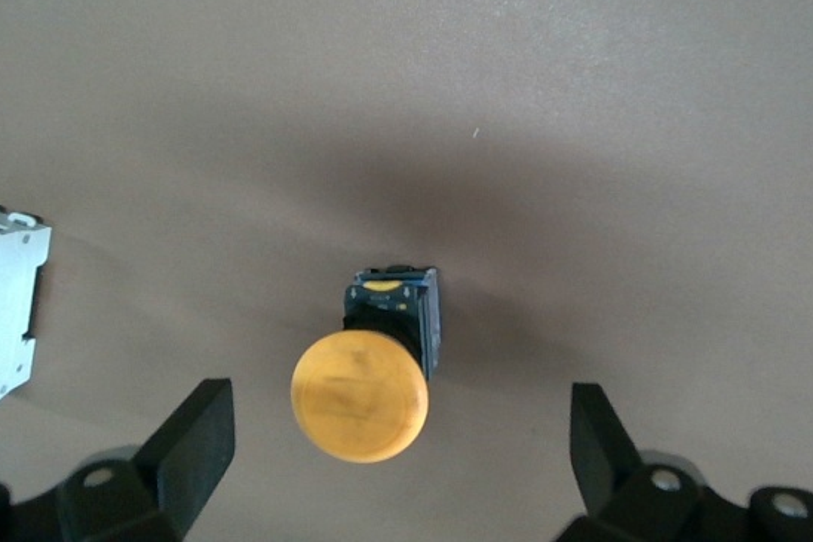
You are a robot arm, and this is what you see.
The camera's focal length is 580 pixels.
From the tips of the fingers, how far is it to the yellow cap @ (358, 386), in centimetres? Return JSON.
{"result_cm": 1.9}

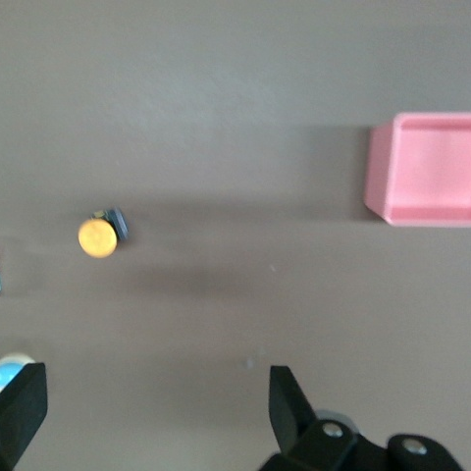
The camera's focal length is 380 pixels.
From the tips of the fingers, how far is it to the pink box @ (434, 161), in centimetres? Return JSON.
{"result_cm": 43.3}

